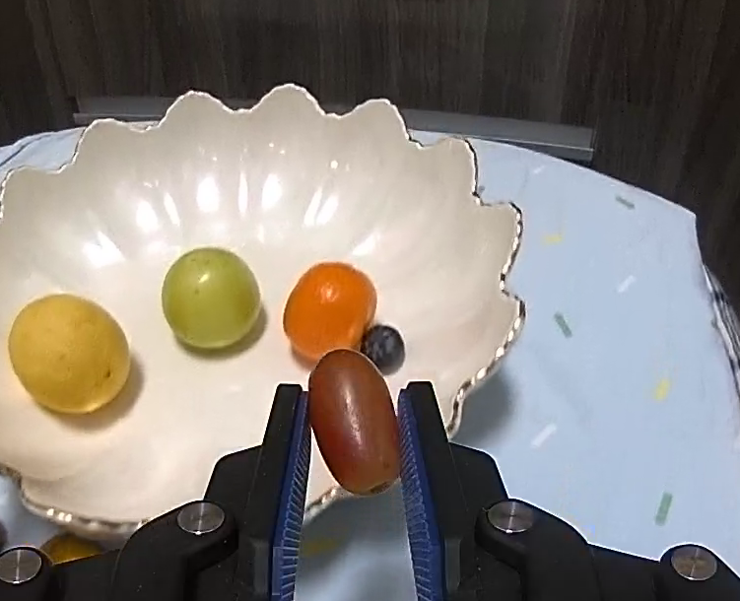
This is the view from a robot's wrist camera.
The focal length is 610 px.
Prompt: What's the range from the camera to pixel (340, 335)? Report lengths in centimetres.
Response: 26.6 centimetres

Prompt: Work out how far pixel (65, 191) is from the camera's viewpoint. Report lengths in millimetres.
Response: 322 millimetres

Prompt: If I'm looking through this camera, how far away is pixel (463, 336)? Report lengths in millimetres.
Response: 259 millimetres

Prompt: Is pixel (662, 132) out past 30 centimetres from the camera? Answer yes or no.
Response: yes

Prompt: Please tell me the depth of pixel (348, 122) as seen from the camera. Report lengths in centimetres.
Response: 34.7 centimetres

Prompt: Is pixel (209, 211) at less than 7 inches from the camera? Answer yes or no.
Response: no

